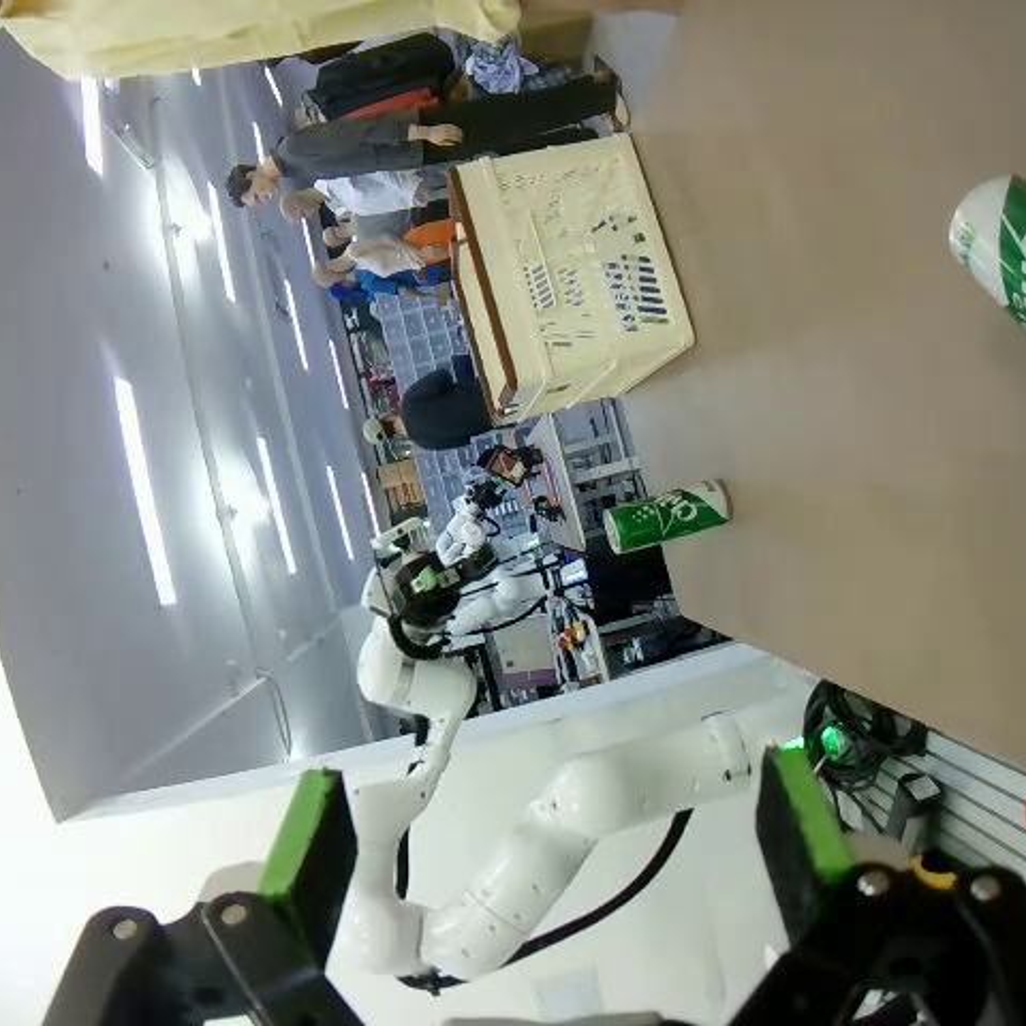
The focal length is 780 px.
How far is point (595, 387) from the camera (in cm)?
86.3
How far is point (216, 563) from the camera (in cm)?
397.9
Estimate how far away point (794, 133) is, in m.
0.435
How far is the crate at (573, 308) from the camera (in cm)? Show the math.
True size ≈ 21.7 cm
Edge pixels: (462, 299), (665, 248)
Size in pixels = √((665 − 462)² + (299 − 248)²) = 209 px
Depth = focal length × true size / size in pixels = 780 × 21.7 / 209 = 81.0 cm
